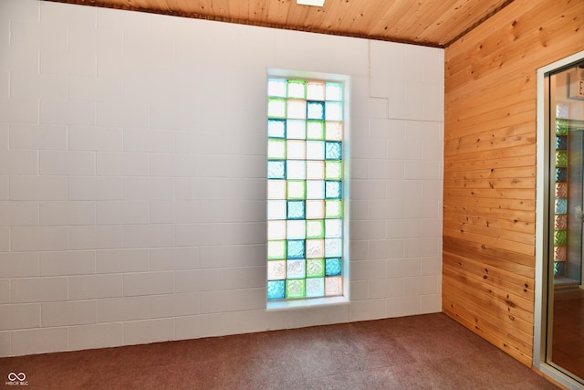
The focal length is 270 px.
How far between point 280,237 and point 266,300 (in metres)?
0.57

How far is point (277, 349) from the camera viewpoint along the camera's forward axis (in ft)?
6.81

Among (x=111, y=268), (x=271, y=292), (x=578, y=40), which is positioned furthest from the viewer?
(x=271, y=292)

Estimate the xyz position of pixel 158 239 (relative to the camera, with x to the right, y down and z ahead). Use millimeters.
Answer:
(-1080, 361, 2152)

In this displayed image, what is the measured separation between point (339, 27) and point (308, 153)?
44.7 inches

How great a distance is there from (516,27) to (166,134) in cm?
277

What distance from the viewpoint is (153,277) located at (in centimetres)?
215

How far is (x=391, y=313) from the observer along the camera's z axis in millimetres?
2559

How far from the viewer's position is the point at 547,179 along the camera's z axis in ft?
5.91

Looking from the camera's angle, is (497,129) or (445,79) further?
(445,79)

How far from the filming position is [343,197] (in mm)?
2547

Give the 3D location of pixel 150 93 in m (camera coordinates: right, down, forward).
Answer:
(-1.14, -0.81, 2.13)

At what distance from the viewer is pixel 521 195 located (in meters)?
1.93

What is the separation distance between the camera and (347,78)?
247 cm

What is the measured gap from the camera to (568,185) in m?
1.77

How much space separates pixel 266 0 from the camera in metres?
2.01

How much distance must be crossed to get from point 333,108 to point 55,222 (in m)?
2.49

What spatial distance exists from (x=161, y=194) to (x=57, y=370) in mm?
1366

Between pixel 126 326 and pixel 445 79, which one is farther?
pixel 445 79

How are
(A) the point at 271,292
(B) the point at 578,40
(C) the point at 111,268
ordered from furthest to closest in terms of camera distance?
(A) the point at 271,292 → (C) the point at 111,268 → (B) the point at 578,40

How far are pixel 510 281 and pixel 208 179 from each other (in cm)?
248

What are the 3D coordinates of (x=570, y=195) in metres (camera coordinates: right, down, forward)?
(1.84, 0.01, 1.76)

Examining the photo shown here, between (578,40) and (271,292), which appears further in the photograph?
(271,292)
